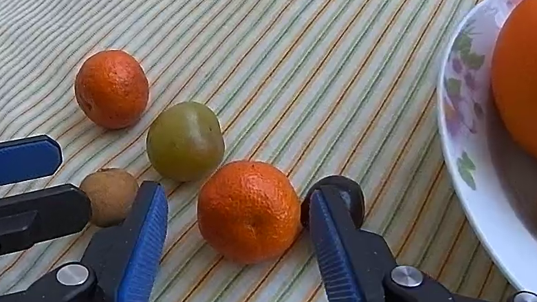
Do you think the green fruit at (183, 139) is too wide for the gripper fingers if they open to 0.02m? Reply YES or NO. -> YES
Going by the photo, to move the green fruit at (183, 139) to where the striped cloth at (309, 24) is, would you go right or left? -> Right
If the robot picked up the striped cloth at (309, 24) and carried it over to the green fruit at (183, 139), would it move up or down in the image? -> Down
